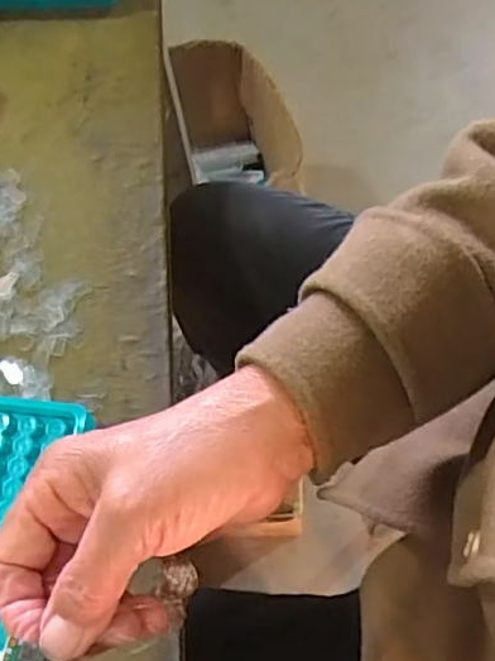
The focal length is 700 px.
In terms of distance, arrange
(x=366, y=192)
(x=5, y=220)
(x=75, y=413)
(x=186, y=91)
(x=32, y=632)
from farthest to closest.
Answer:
(x=366, y=192) > (x=186, y=91) > (x=5, y=220) > (x=75, y=413) > (x=32, y=632)

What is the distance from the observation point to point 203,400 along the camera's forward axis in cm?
26.1

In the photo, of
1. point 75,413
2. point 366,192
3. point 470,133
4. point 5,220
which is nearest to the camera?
point 470,133

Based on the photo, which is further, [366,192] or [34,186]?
[366,192]

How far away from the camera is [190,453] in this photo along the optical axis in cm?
24.2

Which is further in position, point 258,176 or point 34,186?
point 258,176

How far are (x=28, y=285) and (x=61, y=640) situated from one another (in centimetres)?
23.6

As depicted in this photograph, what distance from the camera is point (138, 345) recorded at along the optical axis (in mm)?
400

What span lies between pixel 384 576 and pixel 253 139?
891mm

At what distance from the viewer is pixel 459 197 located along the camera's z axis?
0.309 meters

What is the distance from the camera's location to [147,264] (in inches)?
16.62

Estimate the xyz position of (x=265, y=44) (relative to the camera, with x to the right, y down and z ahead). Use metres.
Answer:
(0.036, -0.561, 1.443)

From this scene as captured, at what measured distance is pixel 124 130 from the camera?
1.519 ft

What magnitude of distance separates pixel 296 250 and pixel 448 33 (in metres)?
1.088

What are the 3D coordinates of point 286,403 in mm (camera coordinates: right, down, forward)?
(14, 27, 260)

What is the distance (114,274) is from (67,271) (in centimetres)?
2.8

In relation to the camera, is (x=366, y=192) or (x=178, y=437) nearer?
(x=178, y=437)

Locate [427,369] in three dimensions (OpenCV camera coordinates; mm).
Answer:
(73, 16, 287)

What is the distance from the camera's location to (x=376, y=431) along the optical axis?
0.944ft

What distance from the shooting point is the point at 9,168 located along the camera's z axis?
1.483ft

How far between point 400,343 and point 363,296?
24 mm

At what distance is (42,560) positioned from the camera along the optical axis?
25.5cm

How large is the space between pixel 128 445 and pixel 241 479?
43 mm
